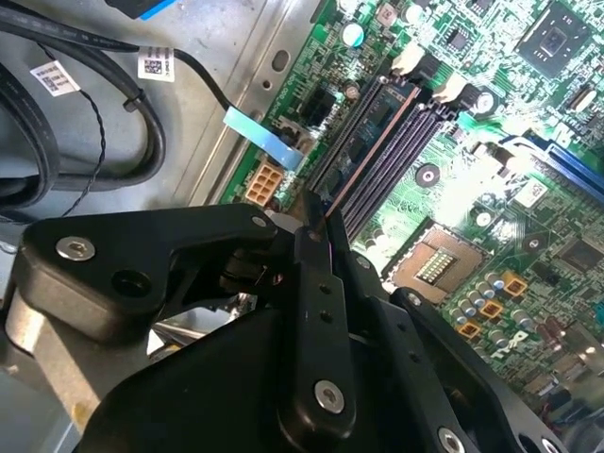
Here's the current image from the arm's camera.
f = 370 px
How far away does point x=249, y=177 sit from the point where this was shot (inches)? roughly 6.9 inches
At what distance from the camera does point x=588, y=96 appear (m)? roughly 0.160 metres
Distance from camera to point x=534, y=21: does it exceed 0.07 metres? yes
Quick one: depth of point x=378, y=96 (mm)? roughly 154 millimetres
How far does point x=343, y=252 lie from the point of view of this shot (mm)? roughly 127 millimetres
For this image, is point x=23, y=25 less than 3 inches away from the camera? no
